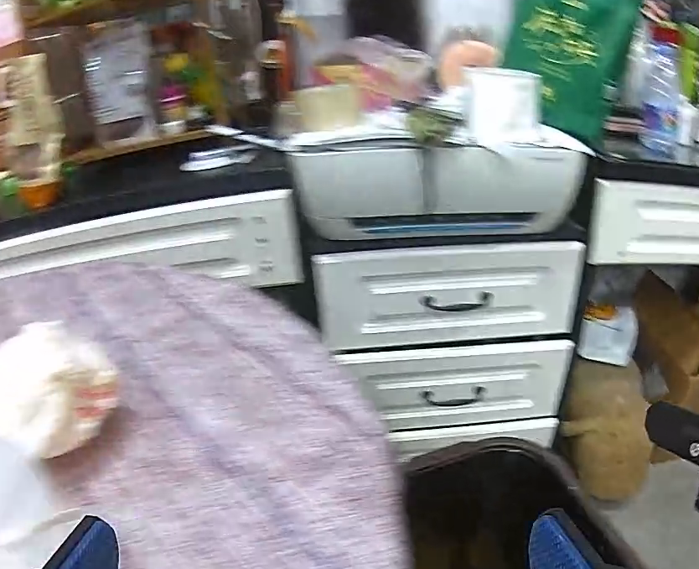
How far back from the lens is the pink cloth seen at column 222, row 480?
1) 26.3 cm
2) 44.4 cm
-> 1)
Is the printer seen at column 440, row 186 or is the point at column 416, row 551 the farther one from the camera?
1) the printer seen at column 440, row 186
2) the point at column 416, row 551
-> 1)
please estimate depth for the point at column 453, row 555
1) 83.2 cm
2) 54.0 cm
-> 2)
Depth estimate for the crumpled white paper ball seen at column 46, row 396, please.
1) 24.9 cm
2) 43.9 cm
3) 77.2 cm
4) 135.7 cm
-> 1)
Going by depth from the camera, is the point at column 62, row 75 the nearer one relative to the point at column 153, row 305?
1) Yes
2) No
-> 2)
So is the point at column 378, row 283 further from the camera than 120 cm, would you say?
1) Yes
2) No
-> 2)
